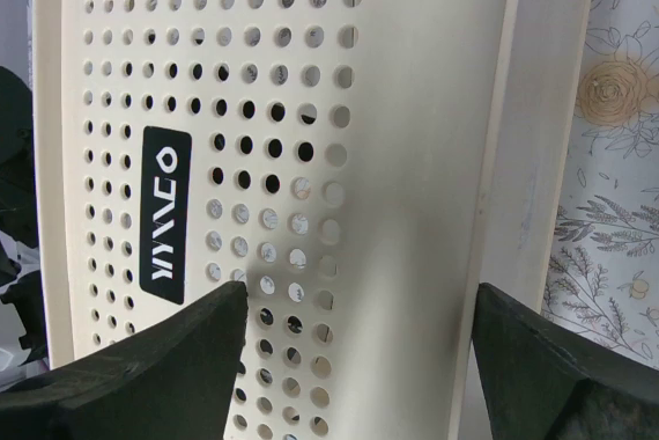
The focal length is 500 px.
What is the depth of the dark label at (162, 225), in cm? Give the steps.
Physical size ≈ 5.8 cm
Edges: (159, 297), (167, 129)
Size in pixels = √((167 − 159)² + (297 − 129)²) = 168 px
Depth = focal length × physical size ÷ size in pixels = 500 × 5.8 ÷ 168 = 17.3 cm
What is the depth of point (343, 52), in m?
0.130
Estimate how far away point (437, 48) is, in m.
0.121
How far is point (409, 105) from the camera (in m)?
0.125
